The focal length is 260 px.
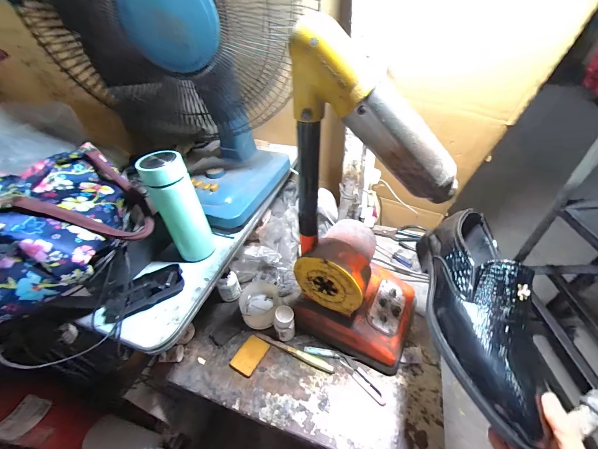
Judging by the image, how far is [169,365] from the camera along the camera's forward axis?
0.541 meters

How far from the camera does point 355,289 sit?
426 millimetres

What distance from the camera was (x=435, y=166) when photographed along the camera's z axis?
1.004 feet

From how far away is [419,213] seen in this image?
0.788 metres

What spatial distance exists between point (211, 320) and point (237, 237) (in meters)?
0.228

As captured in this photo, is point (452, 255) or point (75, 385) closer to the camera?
point (452, 255)

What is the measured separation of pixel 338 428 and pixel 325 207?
0.471 meters

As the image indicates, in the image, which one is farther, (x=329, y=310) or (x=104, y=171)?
(x=329, y=310)

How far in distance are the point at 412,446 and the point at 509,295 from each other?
0.313m

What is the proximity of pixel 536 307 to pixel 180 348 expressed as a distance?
0.816m

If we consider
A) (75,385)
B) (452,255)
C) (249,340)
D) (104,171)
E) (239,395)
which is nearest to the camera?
(452,255)

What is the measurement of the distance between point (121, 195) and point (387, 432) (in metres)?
0.588

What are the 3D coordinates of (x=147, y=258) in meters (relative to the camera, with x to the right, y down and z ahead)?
(-0.274, 0.061, 0.466)

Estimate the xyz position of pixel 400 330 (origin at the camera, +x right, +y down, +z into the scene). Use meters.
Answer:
(0.199, 0.208, 0.505)

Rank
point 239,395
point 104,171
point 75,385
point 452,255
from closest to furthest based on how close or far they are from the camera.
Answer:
point 452,255, point 104,171, point 239,395, point 75,385

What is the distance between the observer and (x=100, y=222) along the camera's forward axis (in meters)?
0.358

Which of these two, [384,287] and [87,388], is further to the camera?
[87,388]

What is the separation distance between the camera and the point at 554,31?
465mm

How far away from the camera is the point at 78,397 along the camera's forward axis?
62.8cm

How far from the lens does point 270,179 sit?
0.614m

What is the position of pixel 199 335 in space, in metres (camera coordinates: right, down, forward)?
(-0.226, 0.250, 0.586)

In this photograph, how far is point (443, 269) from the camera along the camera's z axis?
0.346 metres

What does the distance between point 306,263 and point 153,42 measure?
1.306 feet
